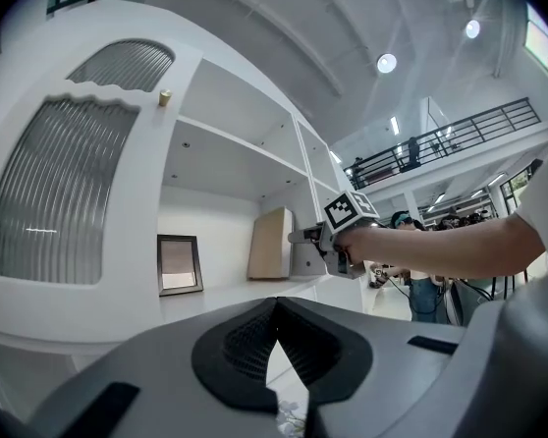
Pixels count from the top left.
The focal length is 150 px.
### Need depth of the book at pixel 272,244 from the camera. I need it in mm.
440 mm.

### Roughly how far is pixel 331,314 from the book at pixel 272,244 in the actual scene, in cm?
36.8 cm.

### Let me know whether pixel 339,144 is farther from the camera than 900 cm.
No.

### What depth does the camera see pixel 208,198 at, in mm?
459 mm.

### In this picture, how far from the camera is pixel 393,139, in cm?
377.1 cm.

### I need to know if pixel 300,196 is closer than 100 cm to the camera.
Yes.

